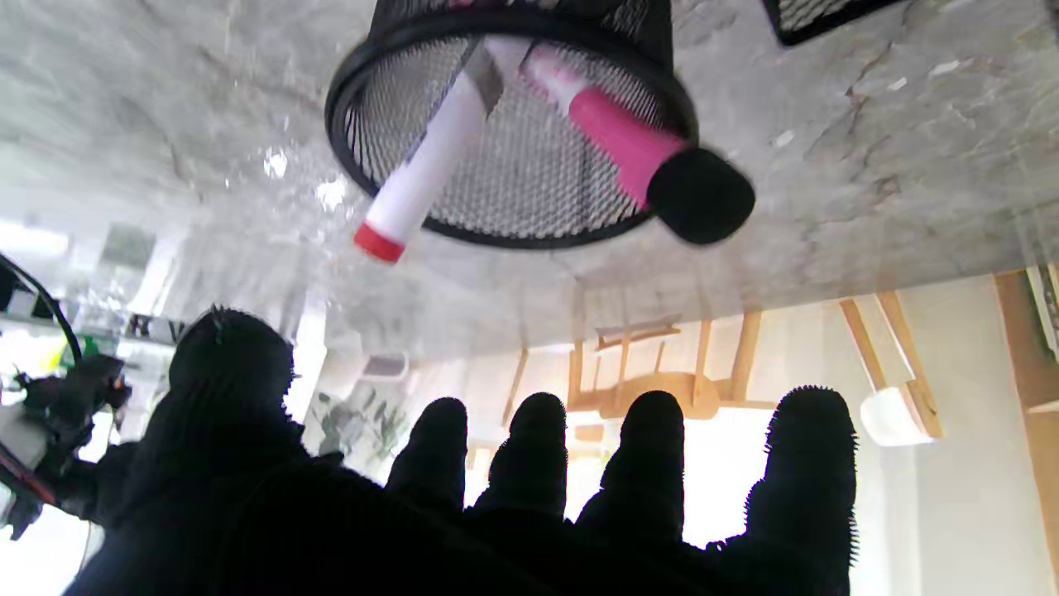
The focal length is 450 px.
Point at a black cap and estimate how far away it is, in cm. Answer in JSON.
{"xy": [700, 193], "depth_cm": 8.2}
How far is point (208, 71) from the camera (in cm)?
22.4
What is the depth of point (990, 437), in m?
0.312
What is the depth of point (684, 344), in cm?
54.9
